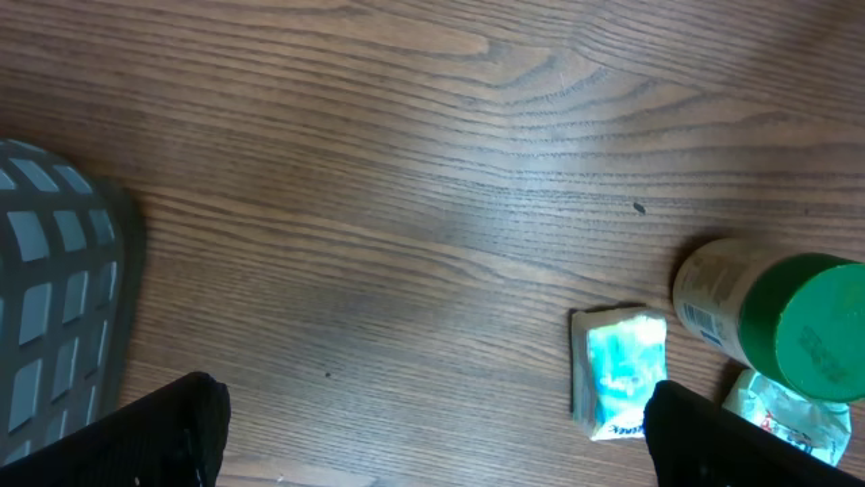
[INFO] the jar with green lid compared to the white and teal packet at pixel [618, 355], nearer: The jar with green lid.
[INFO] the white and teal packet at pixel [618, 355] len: 0.07 m.
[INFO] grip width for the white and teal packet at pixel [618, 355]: 0.05 m.
